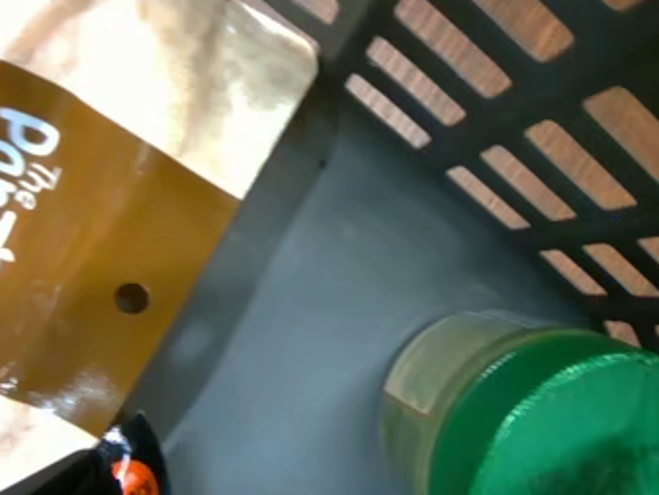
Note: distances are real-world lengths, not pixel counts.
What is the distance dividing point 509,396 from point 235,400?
10.4cm

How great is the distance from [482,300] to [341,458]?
66 mm

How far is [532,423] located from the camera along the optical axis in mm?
106

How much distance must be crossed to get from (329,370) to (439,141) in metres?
0.078

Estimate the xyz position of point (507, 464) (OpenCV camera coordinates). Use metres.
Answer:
(0.031, 0.038, 0.106)

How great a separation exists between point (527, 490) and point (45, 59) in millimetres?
140

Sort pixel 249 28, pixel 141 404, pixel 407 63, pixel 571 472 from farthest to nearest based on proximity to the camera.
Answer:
pixel 141 404 → pixel 249 28 → pixel 407 63 → pixel 571 472

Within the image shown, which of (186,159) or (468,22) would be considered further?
(186,159)

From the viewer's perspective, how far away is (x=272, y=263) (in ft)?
0.637

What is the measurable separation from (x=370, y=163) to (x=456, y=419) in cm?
9.6

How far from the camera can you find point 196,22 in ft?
0.541

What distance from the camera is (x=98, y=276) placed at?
0.164m

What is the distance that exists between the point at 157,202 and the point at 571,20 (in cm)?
10.7

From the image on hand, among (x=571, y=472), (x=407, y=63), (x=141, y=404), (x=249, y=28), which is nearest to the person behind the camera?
(x=571, y=472)

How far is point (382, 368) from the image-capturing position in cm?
19.7

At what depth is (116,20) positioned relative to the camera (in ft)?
0.524

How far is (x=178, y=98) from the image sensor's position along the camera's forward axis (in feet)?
0.538

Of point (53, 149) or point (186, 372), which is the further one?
point (186, 372)

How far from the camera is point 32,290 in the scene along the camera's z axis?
16.3 cm

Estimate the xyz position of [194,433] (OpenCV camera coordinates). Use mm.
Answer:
(-38, 54, 192)

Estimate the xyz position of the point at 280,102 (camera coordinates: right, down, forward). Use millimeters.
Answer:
(-12, -38, 171)

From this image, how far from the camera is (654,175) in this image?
0.385 ft
